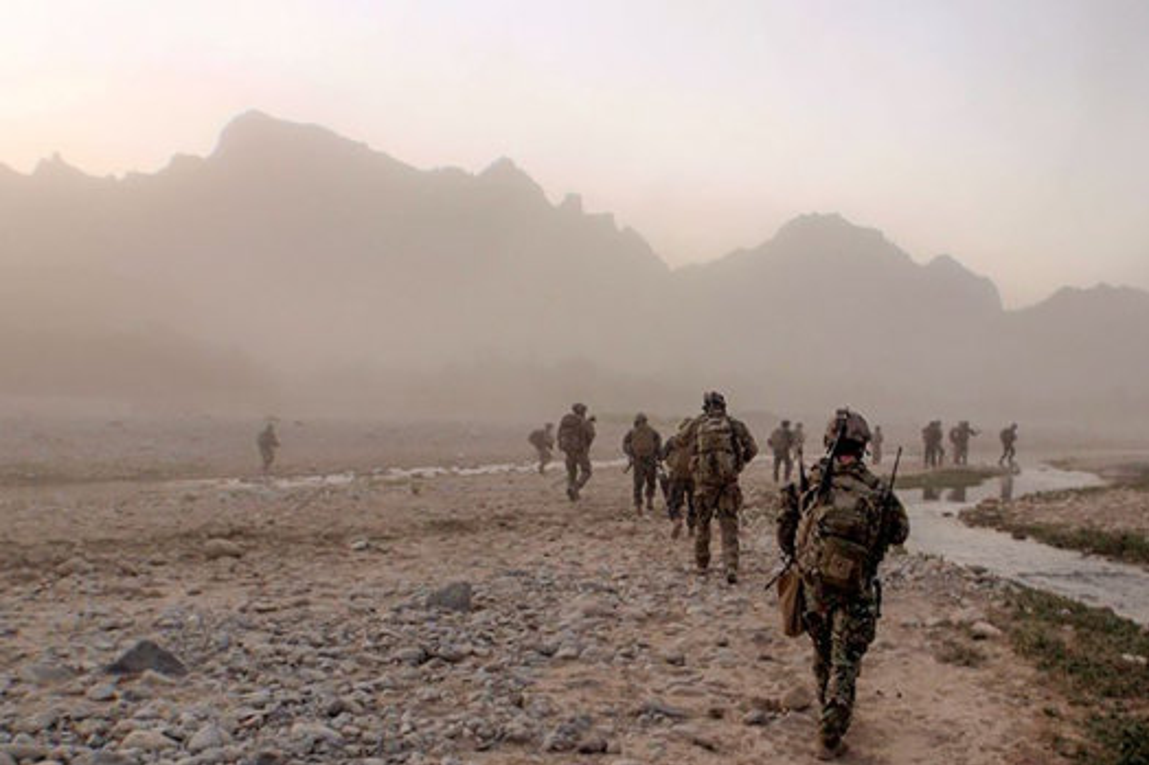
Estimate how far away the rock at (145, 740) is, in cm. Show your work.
Endpoints: (120, 743), (176, 743)
Actual span: about 36.4 cm
Span in pixels = 176 - 120 = 56 px
Focal length: about 790 px
Depth = focal length * actual span / span in pixels = 790 * 36.4 / 56 = 513.5 cm
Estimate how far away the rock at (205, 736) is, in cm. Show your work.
Endpoints: (187, 744), (229, 734)
Actual span: about 28.3 cm
Span in pixels = sqrt((229 - 187)^2 + (744 - 734)^2) = 43 px
Depth = focal length * actual span / span in pixels = 790 * 28.3 / 43 = 519.9 cm
